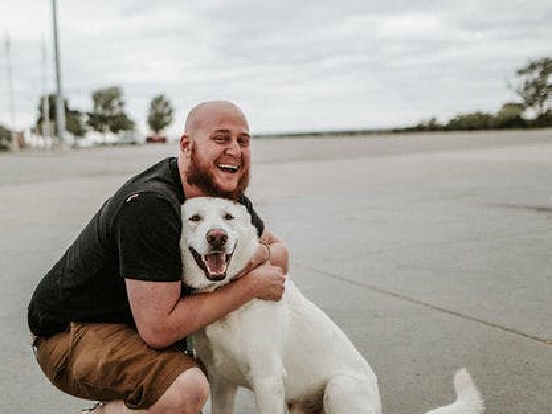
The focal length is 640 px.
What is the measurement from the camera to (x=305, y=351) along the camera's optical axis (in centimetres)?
257

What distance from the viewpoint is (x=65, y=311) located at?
2.56 m

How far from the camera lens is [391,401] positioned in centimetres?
315

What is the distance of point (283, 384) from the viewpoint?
2.51 m

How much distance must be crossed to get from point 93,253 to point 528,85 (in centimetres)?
6433

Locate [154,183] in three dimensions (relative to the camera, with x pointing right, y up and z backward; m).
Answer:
(-0.46, 0.09, -2.37)

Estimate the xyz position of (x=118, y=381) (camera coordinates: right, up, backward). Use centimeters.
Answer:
(-60, -66, -239)

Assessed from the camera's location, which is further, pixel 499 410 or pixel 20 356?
pixel 20 356

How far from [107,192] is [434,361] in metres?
9.52

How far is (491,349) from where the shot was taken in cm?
376

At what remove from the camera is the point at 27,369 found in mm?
3544

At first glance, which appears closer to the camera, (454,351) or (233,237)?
(233,237)

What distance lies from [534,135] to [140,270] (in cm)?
3591

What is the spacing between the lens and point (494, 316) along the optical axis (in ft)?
14.3

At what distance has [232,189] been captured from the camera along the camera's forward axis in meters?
2.54

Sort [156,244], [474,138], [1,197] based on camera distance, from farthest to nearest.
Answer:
[474,138] > [1,197] > [156,244]

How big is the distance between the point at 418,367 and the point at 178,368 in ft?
5.38

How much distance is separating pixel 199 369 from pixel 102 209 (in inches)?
28.6

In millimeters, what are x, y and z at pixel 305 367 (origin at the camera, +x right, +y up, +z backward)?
(112, -632, -2551)

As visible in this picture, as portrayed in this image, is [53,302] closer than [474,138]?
Yes

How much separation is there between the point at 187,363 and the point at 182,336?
0.53 feet

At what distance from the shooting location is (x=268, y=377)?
2346 millimetres

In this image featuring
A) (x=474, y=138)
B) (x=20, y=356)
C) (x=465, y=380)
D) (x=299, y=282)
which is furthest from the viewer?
(x=474, y=138)
